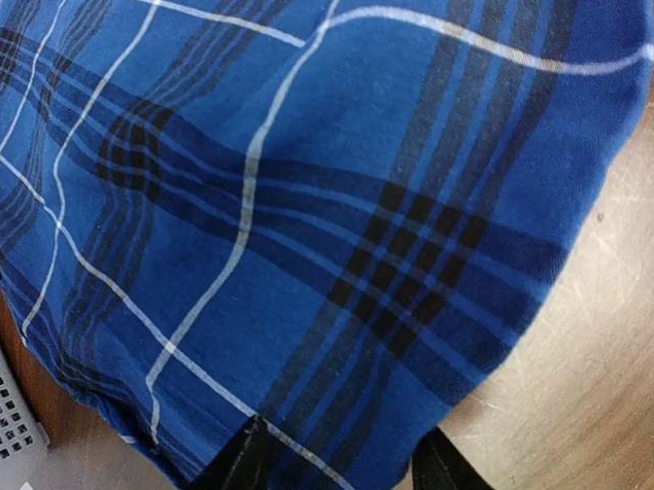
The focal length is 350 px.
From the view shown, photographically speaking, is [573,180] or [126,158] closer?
[573,180]

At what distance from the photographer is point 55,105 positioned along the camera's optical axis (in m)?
0.133

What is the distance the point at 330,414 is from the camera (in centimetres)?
10.2

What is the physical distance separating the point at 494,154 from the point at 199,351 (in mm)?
118

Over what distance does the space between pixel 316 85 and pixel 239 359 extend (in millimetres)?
93

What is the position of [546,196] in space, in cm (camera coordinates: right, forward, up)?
(6.2, 8.4, 1.4)

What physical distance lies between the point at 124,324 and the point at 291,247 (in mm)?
84

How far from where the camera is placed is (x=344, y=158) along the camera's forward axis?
0.324 ft

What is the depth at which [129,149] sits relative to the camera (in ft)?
0.399

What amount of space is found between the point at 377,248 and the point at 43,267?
17.9 centimetres

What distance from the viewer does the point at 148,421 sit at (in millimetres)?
127

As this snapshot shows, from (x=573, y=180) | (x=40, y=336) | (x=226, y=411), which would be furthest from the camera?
(x=40, y=336)

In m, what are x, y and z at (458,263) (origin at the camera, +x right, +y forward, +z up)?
(0.037, 0.093, -0.005)

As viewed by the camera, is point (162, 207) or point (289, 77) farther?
point (162, 207)

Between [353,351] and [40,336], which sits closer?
[353,351]

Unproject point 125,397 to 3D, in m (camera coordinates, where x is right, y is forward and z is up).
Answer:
(-0.094, 0.131, -0.070)

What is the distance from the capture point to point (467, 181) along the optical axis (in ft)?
0.301

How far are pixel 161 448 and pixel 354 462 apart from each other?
0.094 metres

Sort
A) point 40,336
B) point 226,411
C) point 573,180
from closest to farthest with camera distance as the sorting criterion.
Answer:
point 573,180, point 226,411, point 40,336

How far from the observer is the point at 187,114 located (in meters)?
0.112

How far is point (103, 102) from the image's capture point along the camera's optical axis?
0.125 m

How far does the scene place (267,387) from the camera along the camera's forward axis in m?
0.109

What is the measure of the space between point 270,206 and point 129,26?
12.0 centimetres
